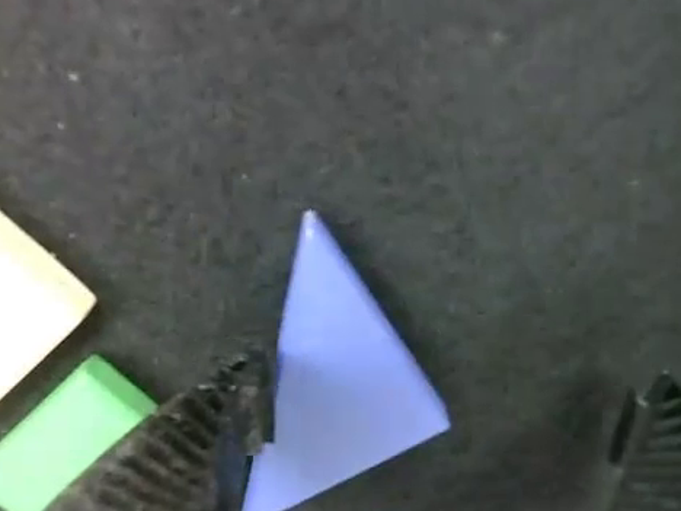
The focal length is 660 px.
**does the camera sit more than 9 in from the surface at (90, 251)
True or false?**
False.

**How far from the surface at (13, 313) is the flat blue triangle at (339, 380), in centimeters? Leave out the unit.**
5.8

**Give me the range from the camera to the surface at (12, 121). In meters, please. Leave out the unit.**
0.106

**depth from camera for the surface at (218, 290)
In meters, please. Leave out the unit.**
0.119

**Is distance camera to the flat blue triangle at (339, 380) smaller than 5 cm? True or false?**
False.

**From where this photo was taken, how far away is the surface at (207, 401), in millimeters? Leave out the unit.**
107

